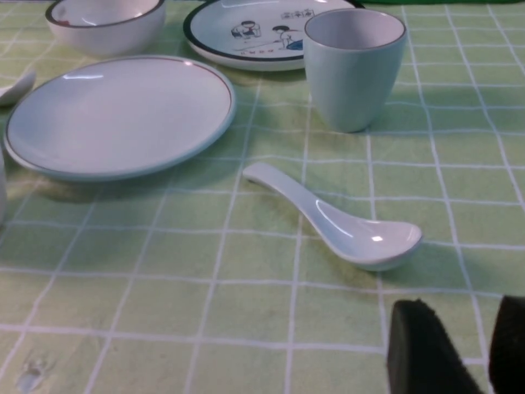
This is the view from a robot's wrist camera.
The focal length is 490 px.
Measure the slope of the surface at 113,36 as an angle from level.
76°.
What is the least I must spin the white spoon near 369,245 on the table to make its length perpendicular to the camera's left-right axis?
44°.
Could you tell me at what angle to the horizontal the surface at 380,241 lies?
26°.
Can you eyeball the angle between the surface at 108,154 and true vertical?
88°.
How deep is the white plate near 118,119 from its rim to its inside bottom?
1.3 cm.
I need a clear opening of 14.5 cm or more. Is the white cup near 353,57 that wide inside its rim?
No.
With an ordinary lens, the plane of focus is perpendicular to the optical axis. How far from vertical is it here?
41°.
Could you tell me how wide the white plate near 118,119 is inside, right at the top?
16.6 cm.
